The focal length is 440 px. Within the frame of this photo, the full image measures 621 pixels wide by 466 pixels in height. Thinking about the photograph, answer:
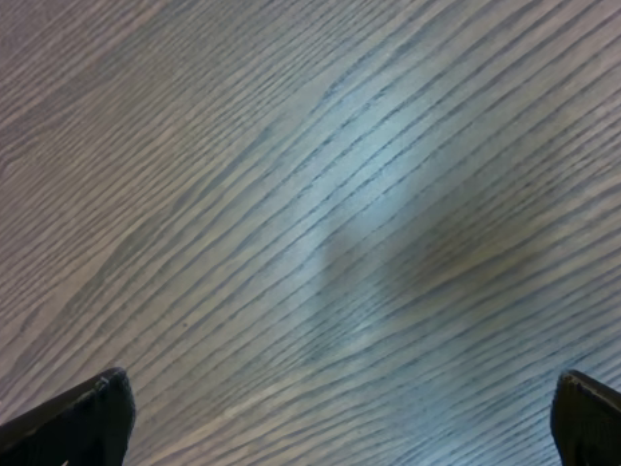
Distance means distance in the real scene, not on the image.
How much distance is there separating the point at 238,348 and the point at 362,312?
7.6 cm

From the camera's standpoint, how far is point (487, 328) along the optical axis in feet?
0.719

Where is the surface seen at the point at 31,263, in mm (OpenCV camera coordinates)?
(-173, 19, 281)

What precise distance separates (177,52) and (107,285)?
14.2 cm

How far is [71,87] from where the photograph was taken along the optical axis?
0.262 m

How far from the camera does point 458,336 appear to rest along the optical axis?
0.733 feet

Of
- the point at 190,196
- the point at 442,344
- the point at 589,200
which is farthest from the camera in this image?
the point at 190,196

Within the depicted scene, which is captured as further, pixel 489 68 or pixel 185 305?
pixel 185 305

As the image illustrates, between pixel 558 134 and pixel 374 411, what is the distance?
0.174m

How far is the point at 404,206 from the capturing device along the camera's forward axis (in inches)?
8.78

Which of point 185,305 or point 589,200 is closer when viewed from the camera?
point 589,200

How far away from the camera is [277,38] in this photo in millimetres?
230

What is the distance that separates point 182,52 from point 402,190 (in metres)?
0.142

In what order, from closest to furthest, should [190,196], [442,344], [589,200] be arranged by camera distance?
[589,200] < [442,344] < [190,196]

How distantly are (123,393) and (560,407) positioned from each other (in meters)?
0.093

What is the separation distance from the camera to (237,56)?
23.6 cm

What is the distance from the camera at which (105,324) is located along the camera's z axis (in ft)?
0.896

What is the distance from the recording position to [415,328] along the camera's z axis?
0.228m

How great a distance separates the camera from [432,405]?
230mm

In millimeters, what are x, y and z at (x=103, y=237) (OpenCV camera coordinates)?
(-123, 3, 267)

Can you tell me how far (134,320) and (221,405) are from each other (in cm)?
7.3

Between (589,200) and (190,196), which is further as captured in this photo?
(190,196)

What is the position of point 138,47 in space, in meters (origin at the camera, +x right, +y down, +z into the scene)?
(-0.096, -0.104, 0.249)
